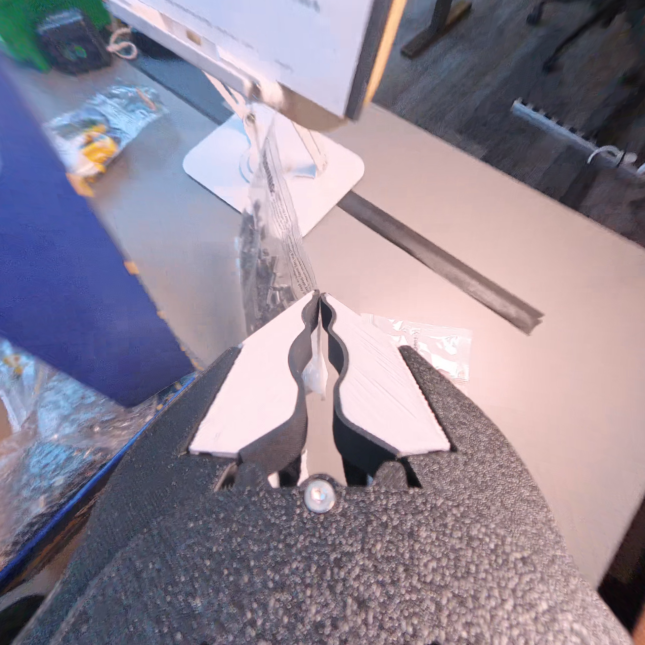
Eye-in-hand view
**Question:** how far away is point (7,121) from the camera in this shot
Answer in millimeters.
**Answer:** Its depth is about 73 mm.

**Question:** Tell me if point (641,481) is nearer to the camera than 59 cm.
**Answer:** yes

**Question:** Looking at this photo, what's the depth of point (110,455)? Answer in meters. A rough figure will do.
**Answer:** I'd estimate 0.23 m.

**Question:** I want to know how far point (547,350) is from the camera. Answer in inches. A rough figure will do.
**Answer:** Looks like 11 in.

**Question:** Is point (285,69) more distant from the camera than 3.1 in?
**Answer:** yes

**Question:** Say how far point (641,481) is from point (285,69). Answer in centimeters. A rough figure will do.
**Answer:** Straight line: 45 cm.

